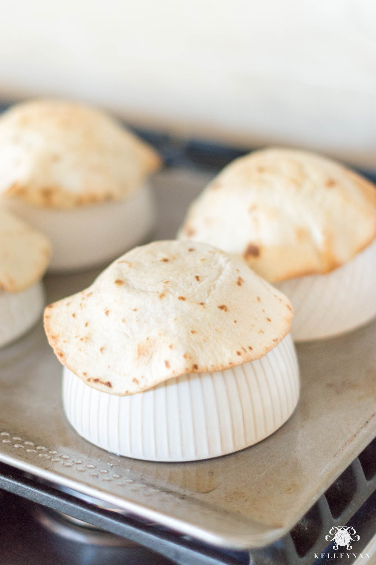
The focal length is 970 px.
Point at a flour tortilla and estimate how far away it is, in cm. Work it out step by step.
Position in the image: (167, 318)
Edge pixels: (48, 339), (285, 298)
Apparent span = sqrt((285 - 48)^2 + (339 - 298)^2) = 241 px
Real span: about 13.2 cm
Depth = focal length * real span / apparent span = 970 * 13.2 / 241 = 53.1 cm
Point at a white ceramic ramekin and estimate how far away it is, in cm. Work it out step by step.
Position in the image: (190, 410)
Edge pixels: (74, 427), (298, 393)
Apparent span = sqrt((298 - 74)^2 + (427 - 393)^2) = 227 px
Real span: about 12.3 cm
Depth = focal length * real span / apparent span = 970 * 12.3 / 227 = 52.6 cm
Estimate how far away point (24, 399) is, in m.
0.599
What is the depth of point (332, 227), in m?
0.616
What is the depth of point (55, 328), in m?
0.552
